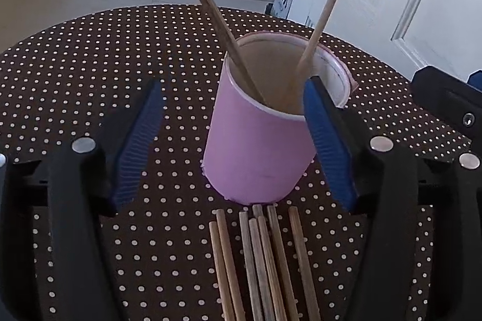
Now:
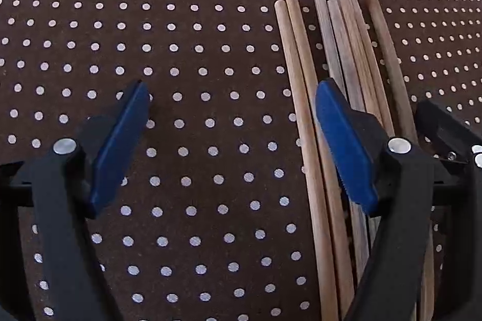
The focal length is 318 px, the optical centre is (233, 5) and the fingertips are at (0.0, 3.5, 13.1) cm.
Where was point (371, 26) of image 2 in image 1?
[290, 233]
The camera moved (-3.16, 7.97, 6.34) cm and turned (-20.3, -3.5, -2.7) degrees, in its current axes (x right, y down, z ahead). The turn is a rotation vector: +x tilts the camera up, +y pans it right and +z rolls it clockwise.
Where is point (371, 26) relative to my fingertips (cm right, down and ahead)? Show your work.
Same point in image 1: (290, 233)
Lens distortion: significant, but it mostly cancels in the depth
With the camera's turn undone = (290, 233) rotated by (20.3, 3.5, 2.7) degrees = (293, 96)
Disparity in x = 293 − 371 = -78 px
Pixels from centre = 293 − 233 = 60 px
Depth = (focal length × move right − pixels from centre × move ahead) ÷ disparity = (318 × (-3.16) − 60 × 6.34) ÷ (-78) = (-1004.88 − 380.4) ÷ (-78) = -1385.28 ÷ (-78) = 17.8 cm
Right of the camera ≈ 8.3 cm
Down from the camera ≈ 1.2 cm
From the fingertips = (right, down, depth) − fingertips = (8.3, 1.2, 17.8) − (0.0, 3.5, 13.1) = (8.3, -2.3, 4.7) cm
If I closed now, would that point be between the fingertips? no
